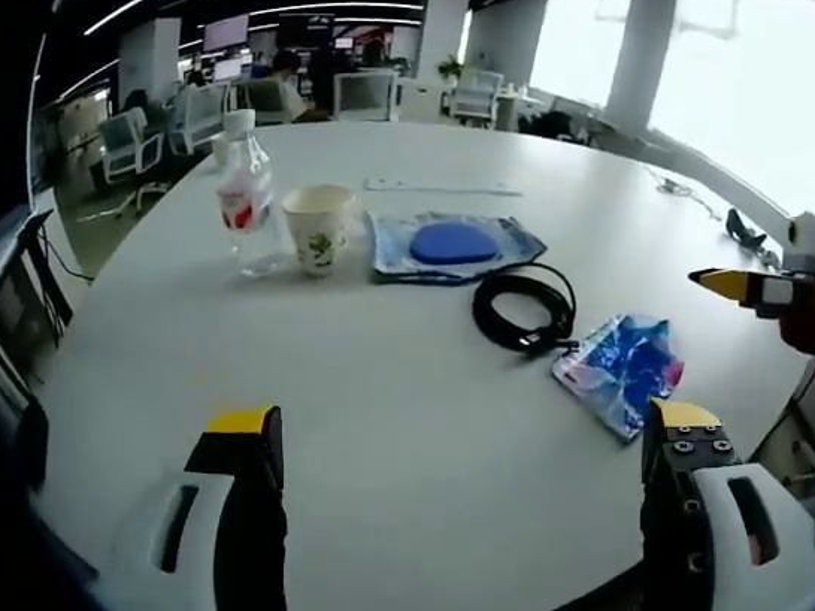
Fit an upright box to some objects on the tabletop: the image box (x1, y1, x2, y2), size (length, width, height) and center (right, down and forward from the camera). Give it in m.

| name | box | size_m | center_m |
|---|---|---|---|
| black coiled cable | [472, 263, 578, 359] | [0.112, 0.110, 0.023] | [0.120, 0.003, 0.304] |

